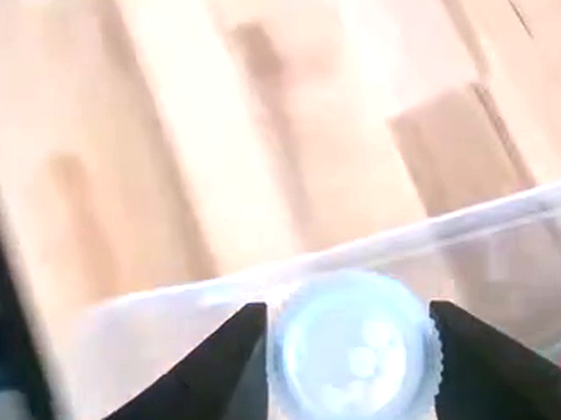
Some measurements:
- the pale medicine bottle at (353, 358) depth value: 9.2 centimeters
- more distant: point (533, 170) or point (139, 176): Point (139, 176)
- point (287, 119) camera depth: 22.7 centimeters
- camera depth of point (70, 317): 25.0 centimeters
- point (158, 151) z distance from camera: 24.2 centimeters
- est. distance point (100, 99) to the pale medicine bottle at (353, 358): 19.9 centimeters
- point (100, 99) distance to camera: 25.2 centimeters
